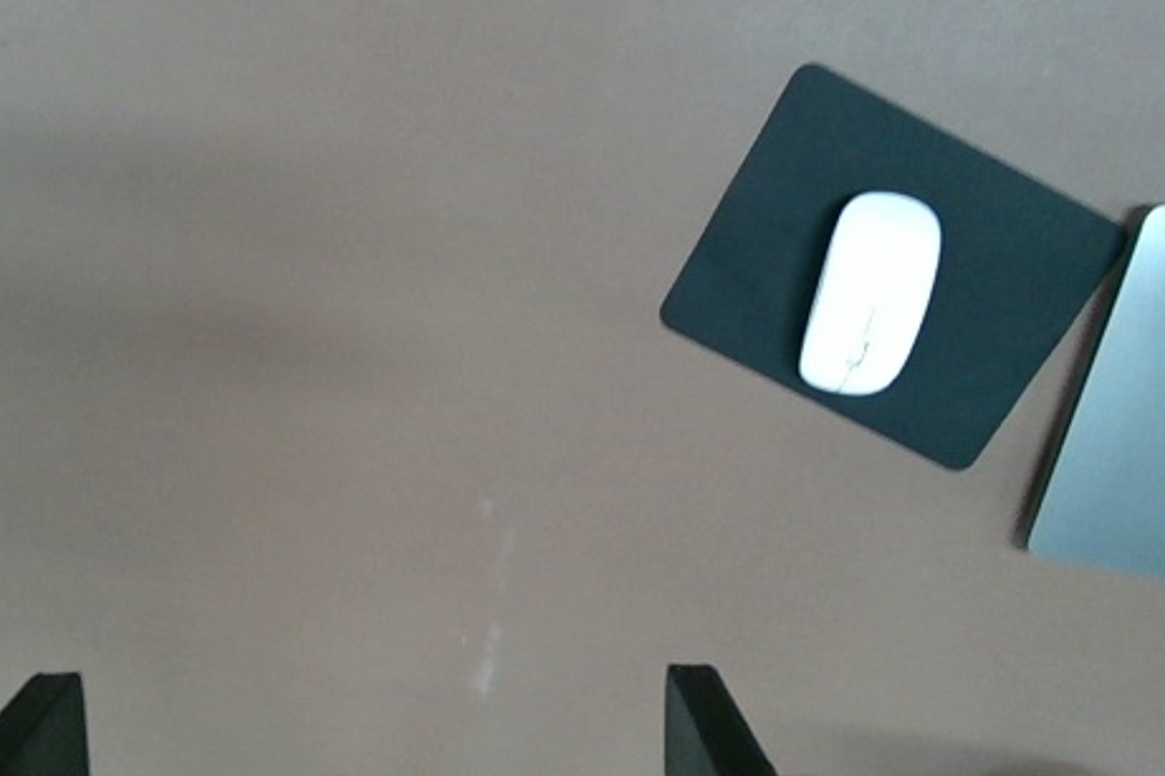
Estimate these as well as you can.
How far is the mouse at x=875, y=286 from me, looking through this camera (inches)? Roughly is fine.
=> Around 20 inches.
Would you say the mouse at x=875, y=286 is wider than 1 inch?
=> Yes.
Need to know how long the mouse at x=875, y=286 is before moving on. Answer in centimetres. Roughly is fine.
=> Around 11 centimetres.
